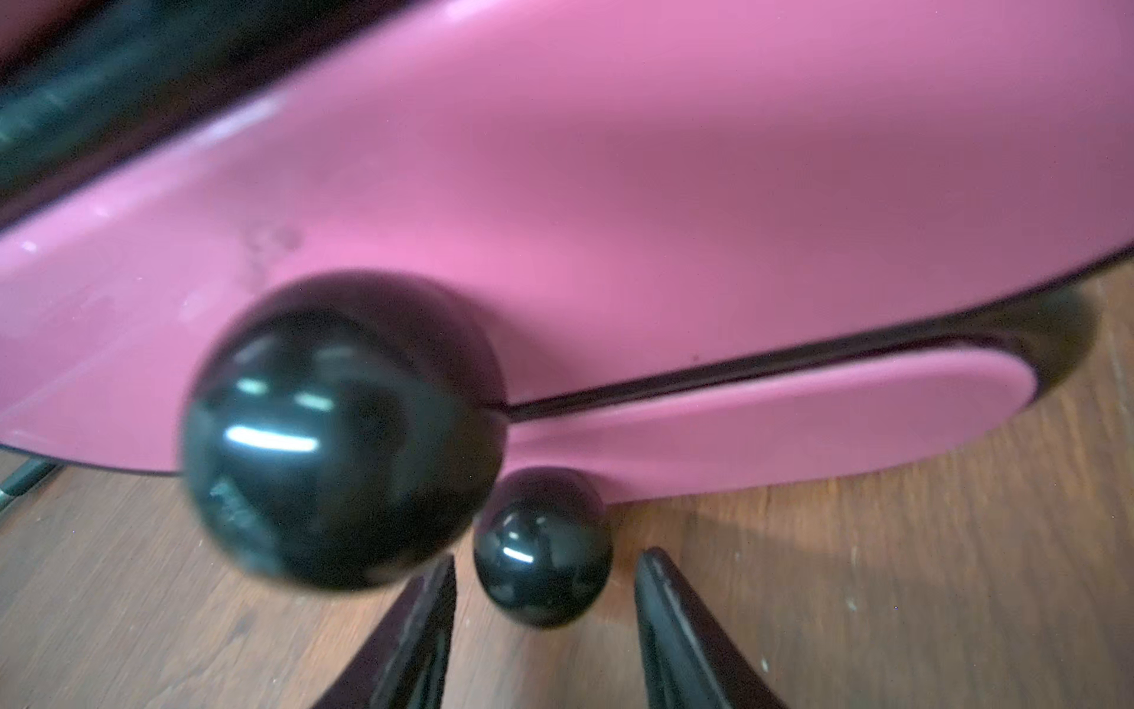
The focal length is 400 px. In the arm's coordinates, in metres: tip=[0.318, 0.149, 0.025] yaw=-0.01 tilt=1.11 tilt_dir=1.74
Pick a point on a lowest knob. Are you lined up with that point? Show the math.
Lowest knob: pixel (542, 547)
Spot straight below the gripper: (555, 576)
Error right in the picture: about 0.006 m, ignoring height (the point only appears left of the landing spot because of the viewpoint)
Error up in the picture: about 0.002 m
Picture right, in the arm's axes = (cos(yaw), sin(yaw)) = (cos(-0.01), sin(-0.01)) = (1.000, -0.010)
Picture up, in the arm's axes = (-sin(yaw), cos(yaw)) = (0.010, 1.000)
Move = error right * picture right + error up * picture up = 0.006 * (1.000, -0.010) + 0.002 * (0.010, 1.000) = (0.006, 0.002) m
New position = tip + move = (0.318, 0.149) + (0.006, 0.002) = (0.324, 0.151) m
Length of the move = sqrt(0.006^2 + 0.002^2) = 0.006 m
Lined up (within 0.02 m)? 0.006 < 0.02, so yes
